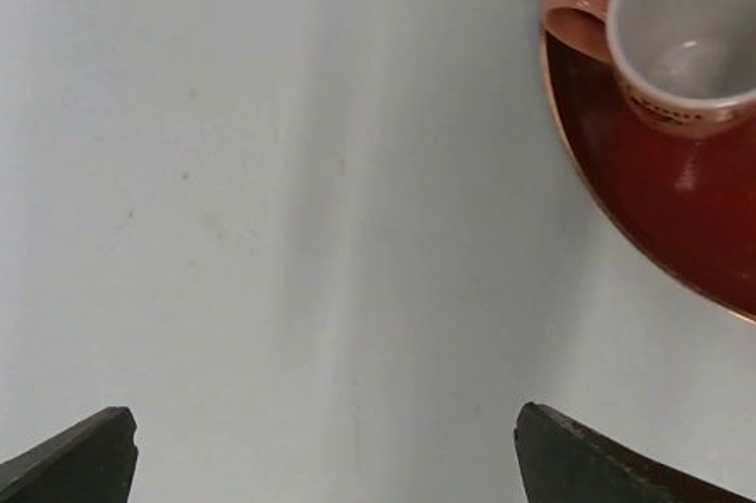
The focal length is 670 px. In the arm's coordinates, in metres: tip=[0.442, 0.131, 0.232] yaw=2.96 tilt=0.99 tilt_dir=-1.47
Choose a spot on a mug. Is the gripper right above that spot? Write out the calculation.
Mug: pixel (712, 21)
Going straight down, the gripper lands at: (489, 391)
Error right in the image ~ 0.101 m
Error up in the image ~ 0.151 m
Image right, in the arm's axes = (cos(yaw), sin(yaw)) = (cos(2.96), sin(2.96)) = (-0.984, 0.181)
Image up, in the arm's axes = (-sin(yaw), cos(yaw)) = (-0.181, -0.984)
Move = error right * image right + error up * image up = 0.101 * (-0.984, 0.181) + 0.151 * (-0.181, -0.984) = (-0.127, -0.130) m
New position = tip + move = (0.442, 0.131) + (-0.127, -0.130) = (0.315, 0.001) m
Distance to move = sqrt((-0.127)**2 + (-0.130)**2) = 0.182 m
Lined up (within 0.02 m)? 0.182 >= 0.02, so no
